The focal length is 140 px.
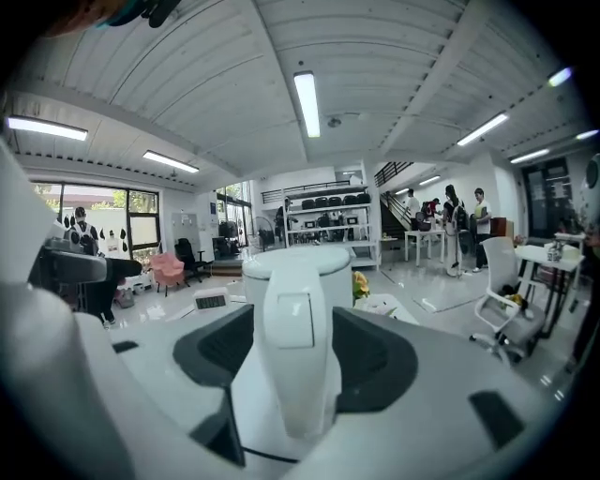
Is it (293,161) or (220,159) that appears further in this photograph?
(293,161)

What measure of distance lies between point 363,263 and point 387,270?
53.9cm

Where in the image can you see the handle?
(297, 366)

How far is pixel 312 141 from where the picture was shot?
256.7 cm

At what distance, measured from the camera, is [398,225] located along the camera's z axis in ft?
14.691

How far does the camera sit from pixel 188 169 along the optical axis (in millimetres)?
2246

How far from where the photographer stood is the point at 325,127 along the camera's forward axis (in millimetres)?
2114

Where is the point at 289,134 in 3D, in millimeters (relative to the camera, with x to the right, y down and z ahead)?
(-74, -1952, 2270)

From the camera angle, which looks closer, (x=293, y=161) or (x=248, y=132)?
(x=248, y=132)

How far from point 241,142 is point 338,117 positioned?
181.3 centimetres

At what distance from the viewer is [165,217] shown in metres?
3.103

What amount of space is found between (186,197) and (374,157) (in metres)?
5.423

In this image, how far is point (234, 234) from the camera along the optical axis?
209.98 inches

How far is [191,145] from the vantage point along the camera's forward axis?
6.496ft

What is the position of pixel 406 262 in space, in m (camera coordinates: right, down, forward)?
(2.697, 0.531, 2.831)

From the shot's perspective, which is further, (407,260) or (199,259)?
(199,259)

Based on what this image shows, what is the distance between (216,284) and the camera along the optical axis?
2882 millimetres

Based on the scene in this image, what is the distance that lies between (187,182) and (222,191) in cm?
146.8
